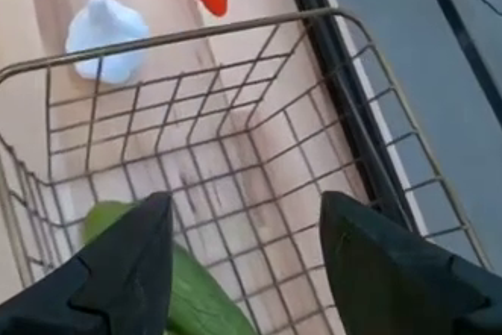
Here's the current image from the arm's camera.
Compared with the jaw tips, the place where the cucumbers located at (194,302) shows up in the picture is lower.
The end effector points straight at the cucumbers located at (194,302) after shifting 1.3cm to the left and 13.8cm down.
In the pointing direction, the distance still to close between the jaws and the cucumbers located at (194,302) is 13.8cm.
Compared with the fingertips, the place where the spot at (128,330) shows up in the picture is lower.
